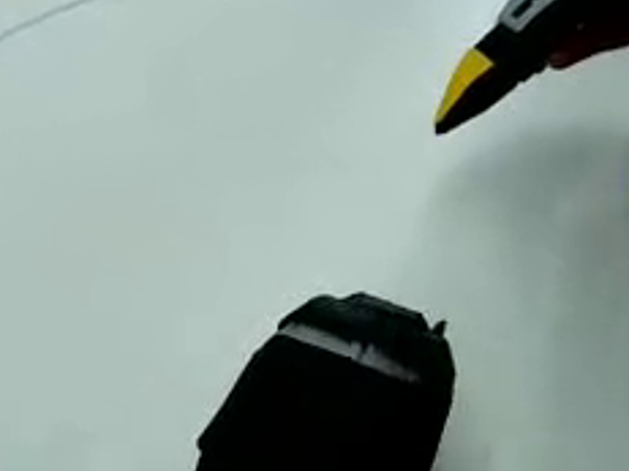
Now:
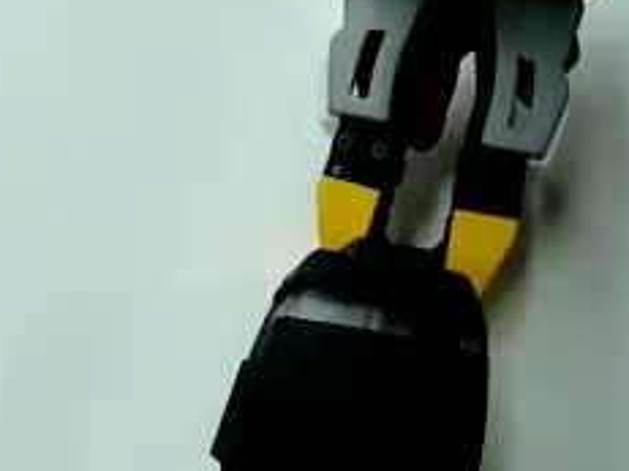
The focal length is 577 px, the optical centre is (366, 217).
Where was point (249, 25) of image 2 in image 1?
[326, 107]
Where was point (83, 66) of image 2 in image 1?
[167, 113]
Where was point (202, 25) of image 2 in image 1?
[283, 99]
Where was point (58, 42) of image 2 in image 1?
[149, 86]
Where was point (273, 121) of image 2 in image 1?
[330, 195]
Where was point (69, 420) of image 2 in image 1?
[84, 412]
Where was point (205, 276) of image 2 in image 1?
[239, 317]
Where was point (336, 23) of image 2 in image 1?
[406, 118]
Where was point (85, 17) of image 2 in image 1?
[178, 70]
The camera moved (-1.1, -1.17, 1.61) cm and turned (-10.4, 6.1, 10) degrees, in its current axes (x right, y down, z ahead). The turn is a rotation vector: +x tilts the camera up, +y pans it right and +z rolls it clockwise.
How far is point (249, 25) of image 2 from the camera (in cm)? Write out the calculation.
Match in image 1: (326, 107)
Lens distortion: too large to triangulate
Depth ≈ 31.5 cm
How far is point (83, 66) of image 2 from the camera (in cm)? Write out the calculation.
Match in image 1: (167, 113)
Lens distortion: too large to triangulate
Depth ≈ 28.6 cm
